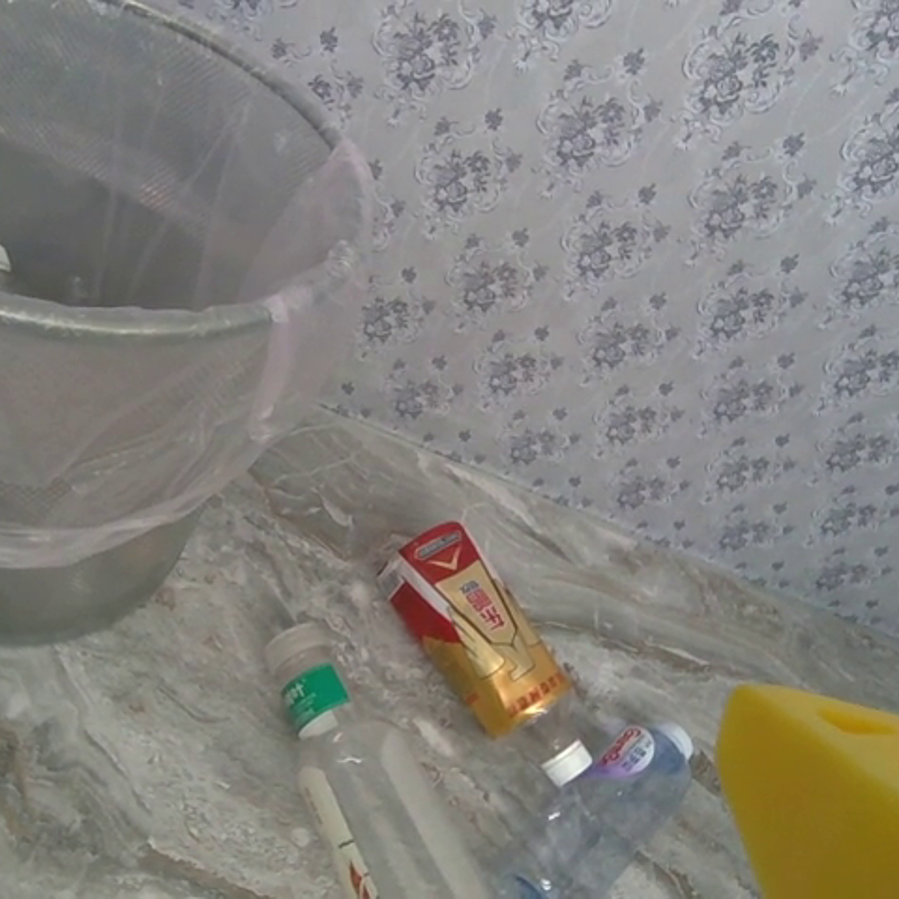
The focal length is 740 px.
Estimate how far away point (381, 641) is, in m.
0.523
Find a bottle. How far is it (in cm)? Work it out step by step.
Pixel: (383, 823)
Opposite edges: (309, 806), (411, 751)
Apparent size = √((411 - 309)² + (806 - 751)²) = 116 px
Actual size ≈ 6.4 cm
Distance = focal length × actual size / apparent size = 740 × 6.4 / 116 = 40.8 cm
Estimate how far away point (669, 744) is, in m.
0.501
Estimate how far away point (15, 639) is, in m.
0.418
